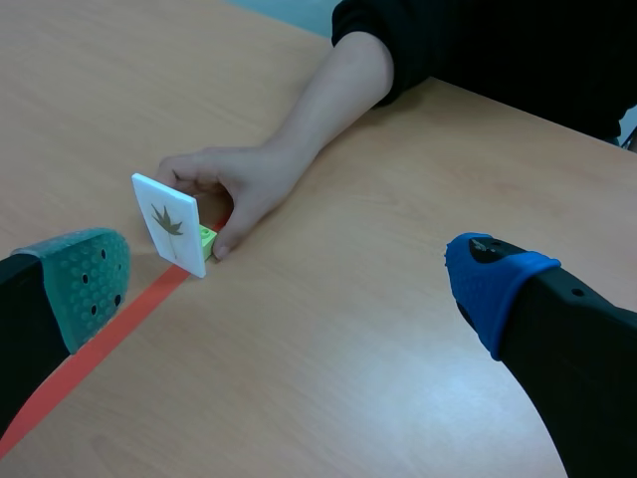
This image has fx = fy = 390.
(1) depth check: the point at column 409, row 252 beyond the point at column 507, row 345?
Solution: yes
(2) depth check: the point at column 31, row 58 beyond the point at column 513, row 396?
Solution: yes
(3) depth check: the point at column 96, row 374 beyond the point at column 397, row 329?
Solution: no
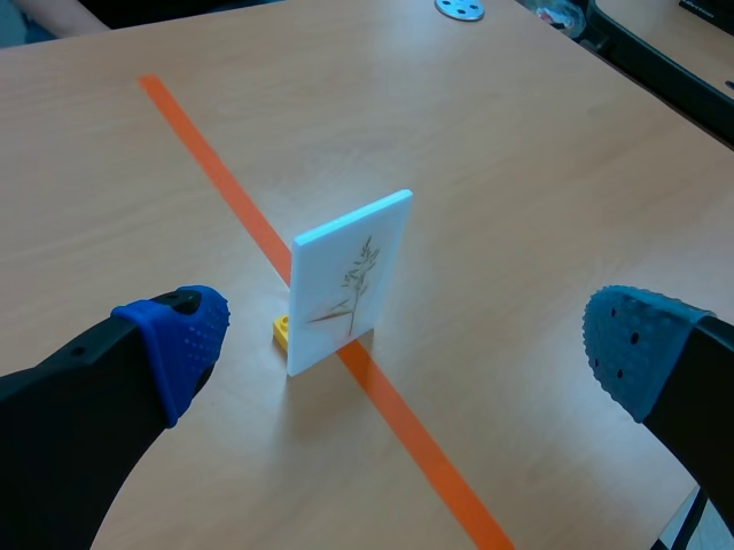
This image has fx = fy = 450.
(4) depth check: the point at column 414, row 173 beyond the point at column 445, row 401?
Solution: yes
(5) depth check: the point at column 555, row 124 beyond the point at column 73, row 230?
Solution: yes
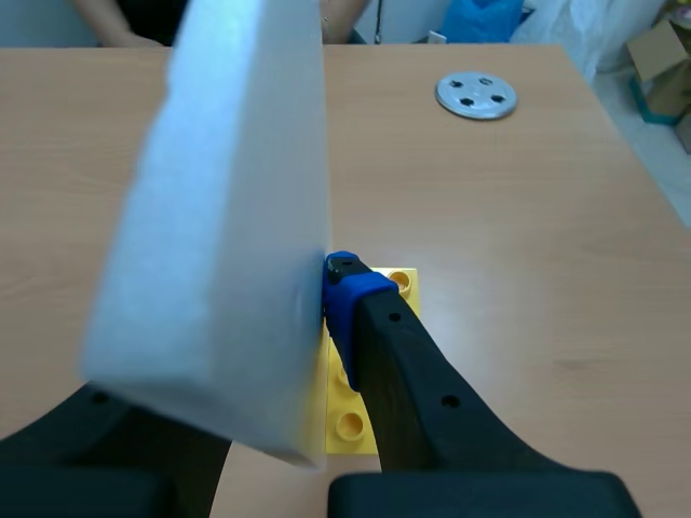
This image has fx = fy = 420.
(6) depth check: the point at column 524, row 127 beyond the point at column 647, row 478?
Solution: yes
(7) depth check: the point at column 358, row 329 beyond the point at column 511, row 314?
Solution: no
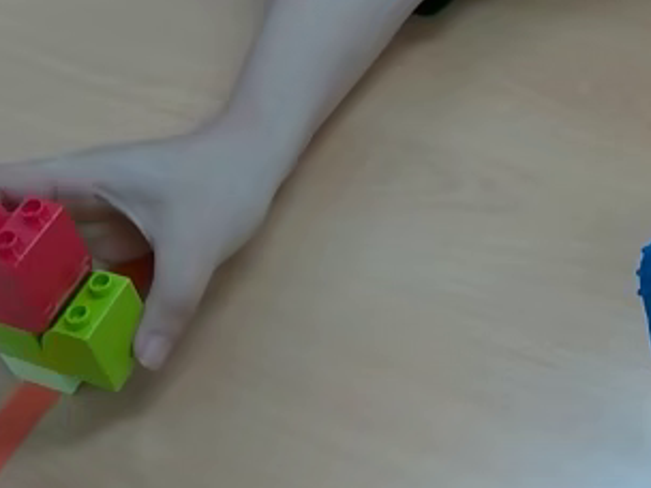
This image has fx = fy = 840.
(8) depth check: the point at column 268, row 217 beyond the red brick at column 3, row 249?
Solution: yes
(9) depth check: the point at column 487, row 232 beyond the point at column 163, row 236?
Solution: yes
